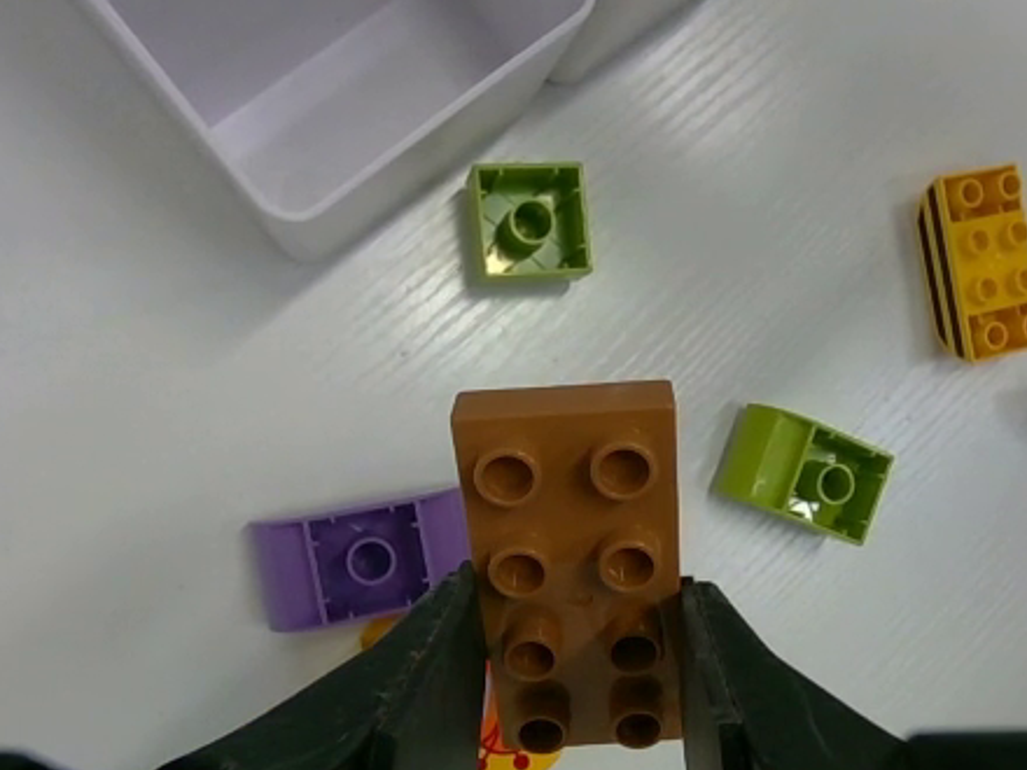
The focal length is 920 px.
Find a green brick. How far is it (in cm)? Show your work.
Location: (794, 470)
Endpoints: (731, 444), (877, 499)
Span in the image = √((877 - 731)² + (499 - 444)²) = 156 px
Physical span ≈ 5.2 cm
Depth = focal length × physical span / span in the image = 920 × 5.2 / 156 = 30.7 cm
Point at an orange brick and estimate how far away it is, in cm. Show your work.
Location: (566, 470)
Endpoints: (480, 573), (678, 561)
Span in the image = √((678 - 480)² + (573 - 561)²) = 198 px
Physical span ≈ 3.0 cm
Depth = focal length × physical span / span in the image = 920 × 3.0 / 198 = 13.9 cm
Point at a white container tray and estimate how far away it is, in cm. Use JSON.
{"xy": [339, 61], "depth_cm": 26.0}
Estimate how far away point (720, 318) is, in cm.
30.1
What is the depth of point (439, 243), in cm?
27.4
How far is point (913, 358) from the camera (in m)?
0.32
